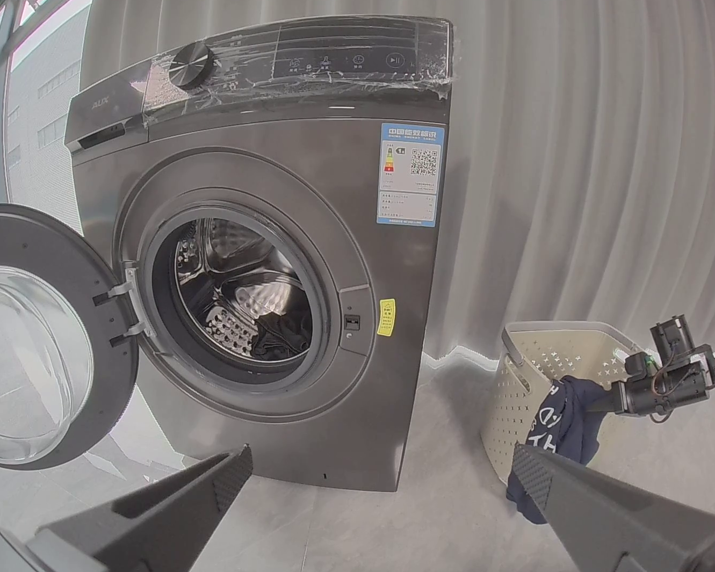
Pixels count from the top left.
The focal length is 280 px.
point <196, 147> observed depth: 30.6 centimeters.
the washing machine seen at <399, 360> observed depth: 38.5 centimeters.
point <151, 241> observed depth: 37.0 centimeters.
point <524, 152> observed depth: 73.9 centimeters.
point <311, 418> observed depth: 45.6 centimeters.
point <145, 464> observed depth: 56.3 centimeters.
